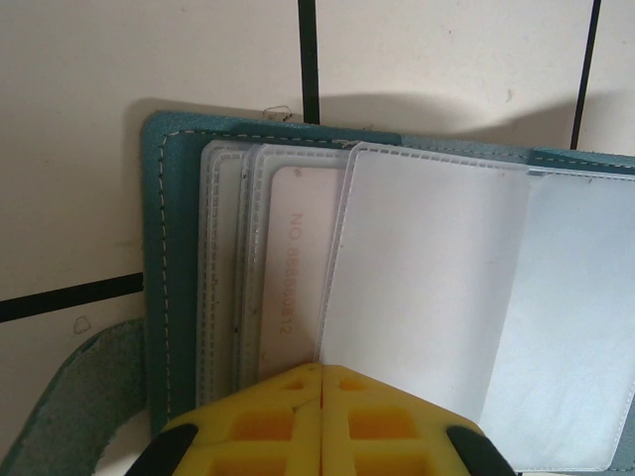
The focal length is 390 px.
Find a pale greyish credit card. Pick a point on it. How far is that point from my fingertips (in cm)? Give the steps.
Where the fingertips would meet: at (321, 383), depth ≈ 9.4 cm
Pale greyish credit card: at (305, 192), depth ≈ 8.1 cm
Ahead = object depth − fingertip depth = 8.1 − 9.4 = -1.3 cm
Right of the fingertips ≈ -0.4 cm
Down from the fingertips ≈ -4.4 cm
Straight-line distance = √(ahead² + right² + down²) = √((-1.3)² + (-0.4)² + (-4.4)²) = 4.6 cm
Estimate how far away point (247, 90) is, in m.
0.078
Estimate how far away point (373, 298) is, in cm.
9.3
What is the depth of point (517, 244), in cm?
10.4
